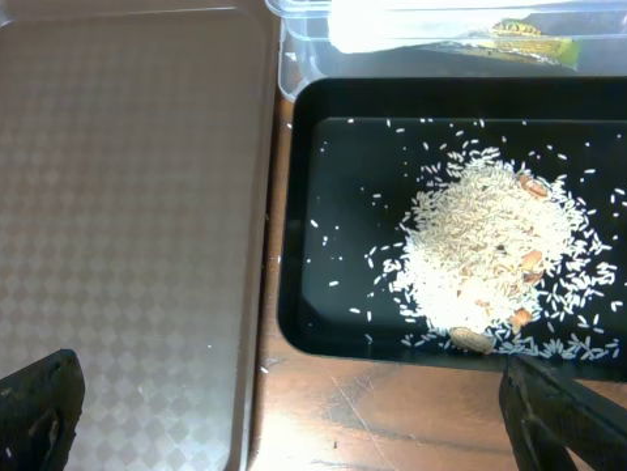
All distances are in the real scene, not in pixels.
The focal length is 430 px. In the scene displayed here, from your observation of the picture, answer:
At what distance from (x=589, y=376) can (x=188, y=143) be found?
32.6 centimetres

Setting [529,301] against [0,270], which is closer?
[529,301]

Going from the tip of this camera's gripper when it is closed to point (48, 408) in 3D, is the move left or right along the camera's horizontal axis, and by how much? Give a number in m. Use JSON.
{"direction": "left", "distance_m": 0.046}

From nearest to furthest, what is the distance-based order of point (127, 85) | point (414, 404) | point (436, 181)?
point (414, 404)
point (436, 181)
point (127, 85)

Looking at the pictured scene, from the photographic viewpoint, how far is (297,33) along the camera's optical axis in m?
0.27

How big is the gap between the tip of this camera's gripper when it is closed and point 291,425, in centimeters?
21.9

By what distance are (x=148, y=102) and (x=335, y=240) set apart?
196mm

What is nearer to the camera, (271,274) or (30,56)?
(271,274)

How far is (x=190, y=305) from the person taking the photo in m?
0.31

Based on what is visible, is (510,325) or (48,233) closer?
(510,325)

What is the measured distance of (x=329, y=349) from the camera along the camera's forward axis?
0.29 meters

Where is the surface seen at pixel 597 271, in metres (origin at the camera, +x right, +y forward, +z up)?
(0.190, 0.295, -0.024)

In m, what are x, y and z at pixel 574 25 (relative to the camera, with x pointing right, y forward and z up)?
(0.166, 0.280, 0.134)

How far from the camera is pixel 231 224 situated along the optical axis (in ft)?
1.05

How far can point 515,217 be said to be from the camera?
30.2 centimetres

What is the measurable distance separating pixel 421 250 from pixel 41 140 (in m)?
0.33

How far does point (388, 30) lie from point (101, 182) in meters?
0.25

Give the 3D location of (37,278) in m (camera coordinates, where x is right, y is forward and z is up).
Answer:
(-0.220, 0.322, -0.034)

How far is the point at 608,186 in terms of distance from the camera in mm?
306

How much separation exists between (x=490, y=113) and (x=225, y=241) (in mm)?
217

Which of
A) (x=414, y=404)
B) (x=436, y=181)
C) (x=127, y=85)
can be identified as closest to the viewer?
(x=414, y=404)

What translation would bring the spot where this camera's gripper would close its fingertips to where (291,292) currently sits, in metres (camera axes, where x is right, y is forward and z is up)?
(-0.009, 0.206, -0.006)

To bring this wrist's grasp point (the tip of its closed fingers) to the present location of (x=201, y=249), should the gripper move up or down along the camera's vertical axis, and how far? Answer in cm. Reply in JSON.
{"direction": "up", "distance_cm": 2.4}

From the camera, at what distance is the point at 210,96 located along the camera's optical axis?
13.58 inches

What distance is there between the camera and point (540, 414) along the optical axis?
0.08 meters

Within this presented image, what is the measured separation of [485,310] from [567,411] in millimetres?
229

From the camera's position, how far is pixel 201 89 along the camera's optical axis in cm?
34.7
